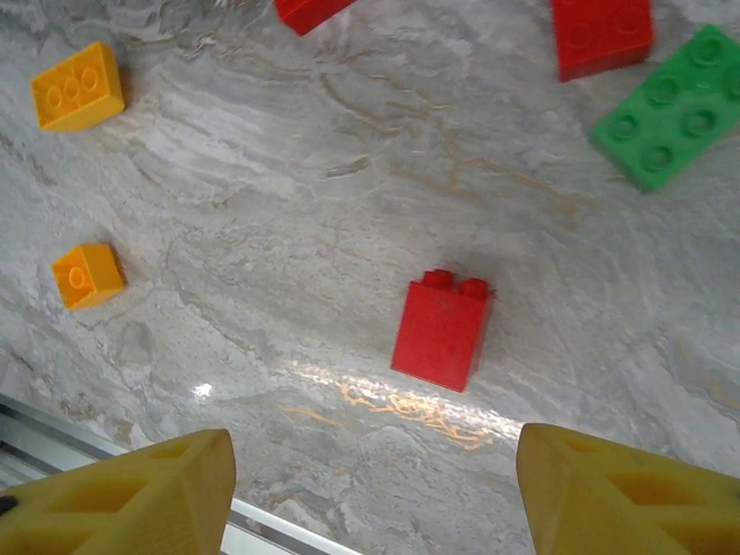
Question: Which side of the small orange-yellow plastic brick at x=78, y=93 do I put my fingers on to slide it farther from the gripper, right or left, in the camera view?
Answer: Right

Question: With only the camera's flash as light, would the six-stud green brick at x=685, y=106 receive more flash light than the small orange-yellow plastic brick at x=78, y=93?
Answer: Yes

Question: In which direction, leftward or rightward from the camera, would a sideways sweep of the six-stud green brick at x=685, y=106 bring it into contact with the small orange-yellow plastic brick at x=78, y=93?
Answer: Leftward

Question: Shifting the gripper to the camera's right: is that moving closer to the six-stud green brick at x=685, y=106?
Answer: Yes

